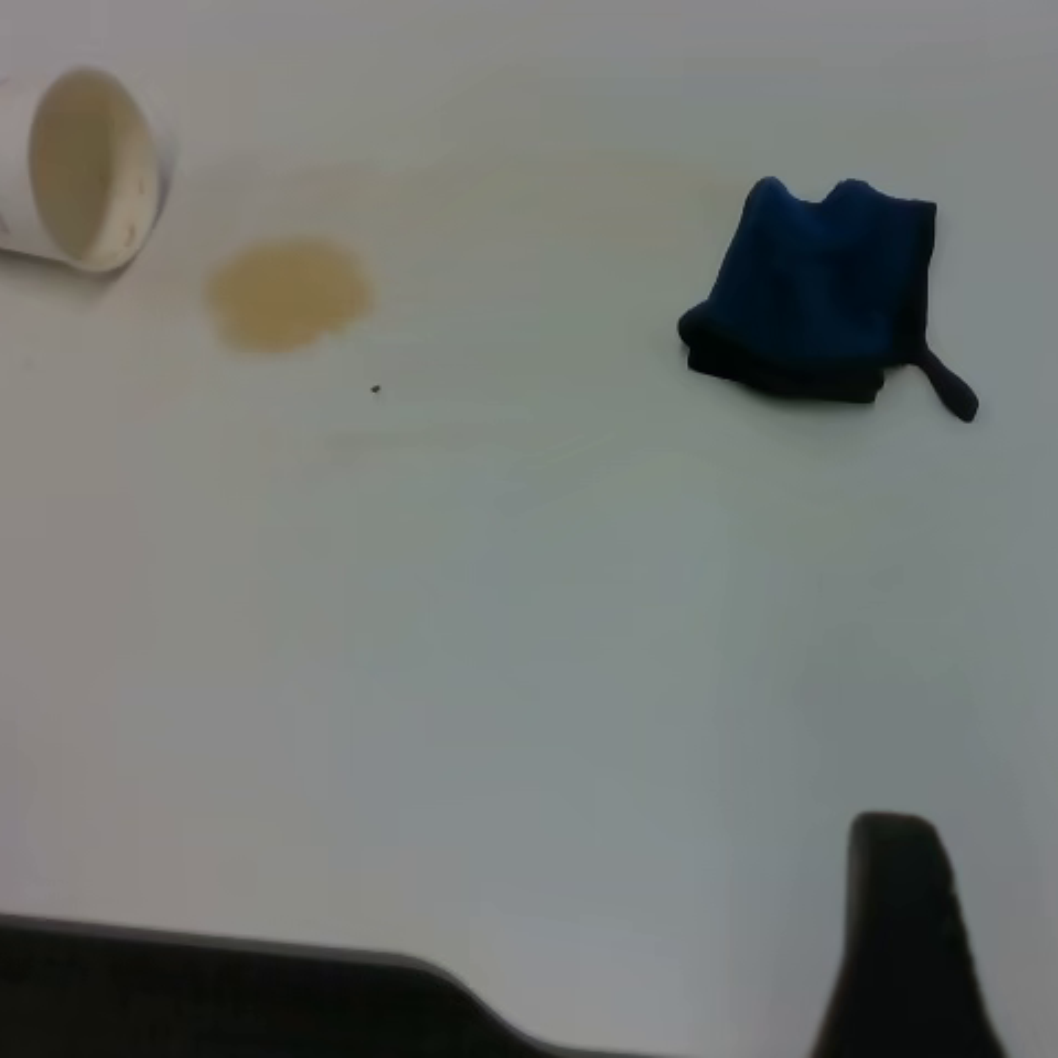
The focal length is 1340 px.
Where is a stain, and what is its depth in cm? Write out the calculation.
Pixel: (292, 289)
Edges: (212, 323), (360, 259)
Size in the image = sqrt((360 - 212)^2 + (323 - 259)^2) = 161 px
Actual size ≈ 7.4 cm
Depth = focal length * actual size / size in the image = 1340 * 7.4 / 161 = 61.6 cm
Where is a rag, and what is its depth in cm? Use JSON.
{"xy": [818, 294], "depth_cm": 60.8}
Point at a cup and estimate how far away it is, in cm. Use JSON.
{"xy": [76, 168], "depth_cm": 61.8}
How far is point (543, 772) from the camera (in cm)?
50.0
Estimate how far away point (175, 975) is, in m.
0.461
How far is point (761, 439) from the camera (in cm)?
58.0
